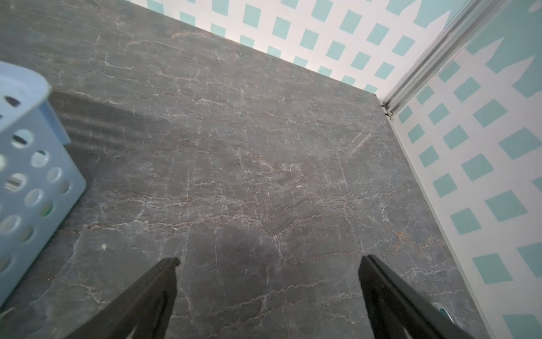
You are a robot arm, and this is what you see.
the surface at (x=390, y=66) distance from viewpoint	0.414m
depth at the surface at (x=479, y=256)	0.259m
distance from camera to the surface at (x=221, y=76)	0.294m
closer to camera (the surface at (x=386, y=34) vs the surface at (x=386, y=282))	The surface at (x=386, y=282)
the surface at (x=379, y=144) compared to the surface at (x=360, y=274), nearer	The surface at (x=360, y=274)
